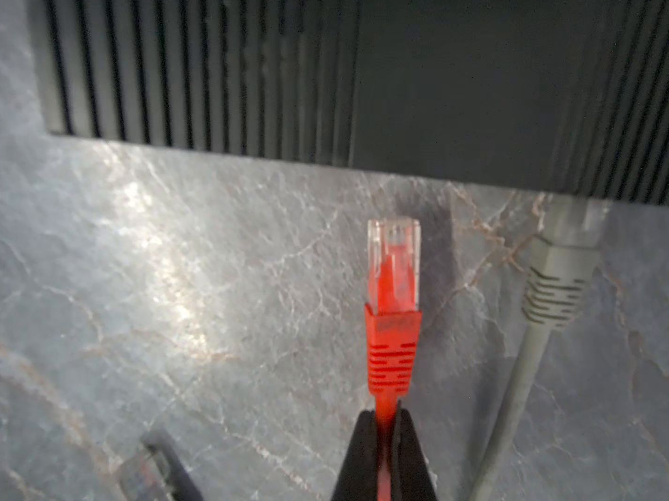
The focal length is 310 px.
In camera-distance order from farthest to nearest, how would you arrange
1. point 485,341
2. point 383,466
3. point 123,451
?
point 123,451 > point 485,341 > point 383,466

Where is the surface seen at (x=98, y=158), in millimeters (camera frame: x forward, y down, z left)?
(89, -22, 58)

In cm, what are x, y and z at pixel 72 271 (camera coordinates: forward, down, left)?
(9.9, 0.5, 7.1)

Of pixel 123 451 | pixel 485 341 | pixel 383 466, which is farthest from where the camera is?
pixel 123 451

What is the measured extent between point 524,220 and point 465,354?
0.04m

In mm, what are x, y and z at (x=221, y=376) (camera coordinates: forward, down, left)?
(107, 37, 35)

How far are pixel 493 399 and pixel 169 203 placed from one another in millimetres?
116

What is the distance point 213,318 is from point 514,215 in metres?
0.09

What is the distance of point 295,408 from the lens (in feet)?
0.36

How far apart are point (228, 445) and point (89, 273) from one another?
0.219 feet

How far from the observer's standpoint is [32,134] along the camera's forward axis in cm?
8.9

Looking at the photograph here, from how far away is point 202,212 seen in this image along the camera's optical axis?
3.60 inches

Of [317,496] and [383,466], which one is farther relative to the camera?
[317,496]

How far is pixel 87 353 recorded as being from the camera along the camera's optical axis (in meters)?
0.11

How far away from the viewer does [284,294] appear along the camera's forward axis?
0.10 meters

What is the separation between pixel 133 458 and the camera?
0.371 feet

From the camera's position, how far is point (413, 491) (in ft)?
0.20

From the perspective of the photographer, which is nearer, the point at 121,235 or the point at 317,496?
the point at 121,235

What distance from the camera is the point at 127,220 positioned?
9.4 centimetres

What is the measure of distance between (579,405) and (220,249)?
0.425ft

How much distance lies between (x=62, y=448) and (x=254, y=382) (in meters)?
0.07

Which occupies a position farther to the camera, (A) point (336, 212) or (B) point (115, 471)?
(B) point (115, 471)

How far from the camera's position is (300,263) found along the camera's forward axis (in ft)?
0.31
